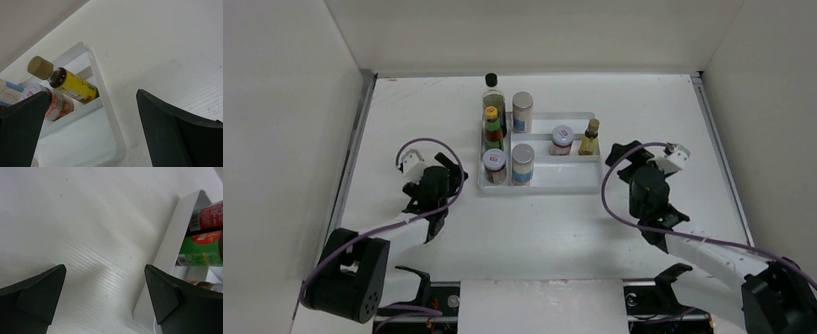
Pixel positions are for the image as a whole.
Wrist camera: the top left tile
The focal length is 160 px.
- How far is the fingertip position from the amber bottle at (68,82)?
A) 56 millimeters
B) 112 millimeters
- B
